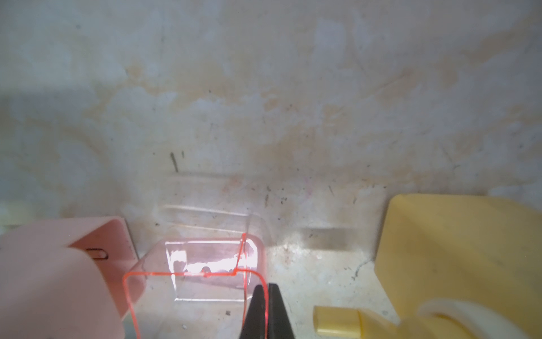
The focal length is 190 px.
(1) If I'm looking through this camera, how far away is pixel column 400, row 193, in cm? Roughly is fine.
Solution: 10 centimeters
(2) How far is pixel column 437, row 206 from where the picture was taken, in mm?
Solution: 82 millimeters
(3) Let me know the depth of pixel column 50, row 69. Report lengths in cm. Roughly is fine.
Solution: 9 centimeters
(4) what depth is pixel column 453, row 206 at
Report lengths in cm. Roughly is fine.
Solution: 8 centimeters
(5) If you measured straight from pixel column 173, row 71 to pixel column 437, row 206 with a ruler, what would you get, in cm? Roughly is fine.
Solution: 13 centimeters
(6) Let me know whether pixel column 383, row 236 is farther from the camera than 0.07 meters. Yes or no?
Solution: Yes
